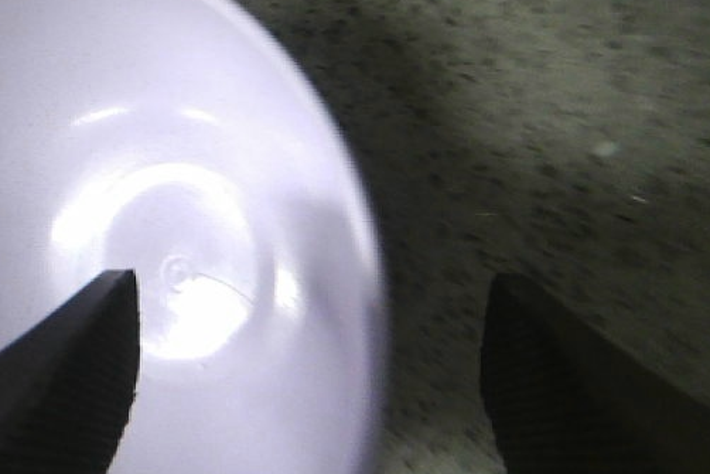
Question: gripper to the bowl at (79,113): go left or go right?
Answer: left

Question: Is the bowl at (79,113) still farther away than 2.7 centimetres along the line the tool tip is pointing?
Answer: yes

